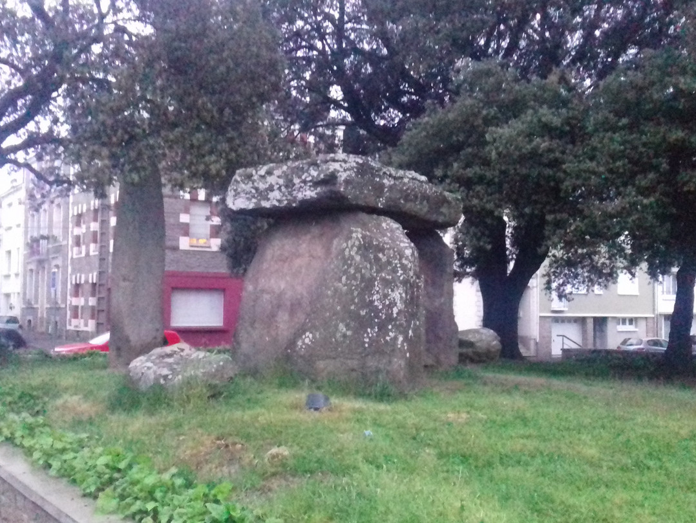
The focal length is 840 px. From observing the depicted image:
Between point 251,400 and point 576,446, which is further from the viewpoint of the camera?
point 251,400

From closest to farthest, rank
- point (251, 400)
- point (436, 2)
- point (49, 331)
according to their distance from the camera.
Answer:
point (251, 400), point (436, 2), point (49, 331)

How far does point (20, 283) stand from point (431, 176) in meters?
34.9

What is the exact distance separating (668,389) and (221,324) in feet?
69.7

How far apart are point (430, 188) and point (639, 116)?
3737 millimetres

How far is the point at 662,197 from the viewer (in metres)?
11.9

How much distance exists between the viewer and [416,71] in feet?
53.7

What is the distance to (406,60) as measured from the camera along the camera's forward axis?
16.2m

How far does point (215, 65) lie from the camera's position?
12.1m

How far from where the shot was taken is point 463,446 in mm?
6523

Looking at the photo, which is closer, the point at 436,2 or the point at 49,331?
the point at 436,2

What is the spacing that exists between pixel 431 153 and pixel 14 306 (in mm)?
35926

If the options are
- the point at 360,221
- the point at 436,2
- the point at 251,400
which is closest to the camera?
the point at 251,400

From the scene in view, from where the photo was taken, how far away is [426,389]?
31.2ft

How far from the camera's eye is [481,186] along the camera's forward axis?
45.9ft

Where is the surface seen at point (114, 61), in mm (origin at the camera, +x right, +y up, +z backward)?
(-3278, 2801, -11845)

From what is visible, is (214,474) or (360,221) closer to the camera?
(214,474)

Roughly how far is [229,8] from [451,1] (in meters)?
5.32

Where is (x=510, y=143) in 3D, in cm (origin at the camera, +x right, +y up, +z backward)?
(253, 183, -1309)

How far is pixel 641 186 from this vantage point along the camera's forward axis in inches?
464

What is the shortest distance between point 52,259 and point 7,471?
34.1 m

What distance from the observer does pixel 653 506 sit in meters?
5.32

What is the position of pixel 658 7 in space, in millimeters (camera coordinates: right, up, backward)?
(5581, 4563, -15162)
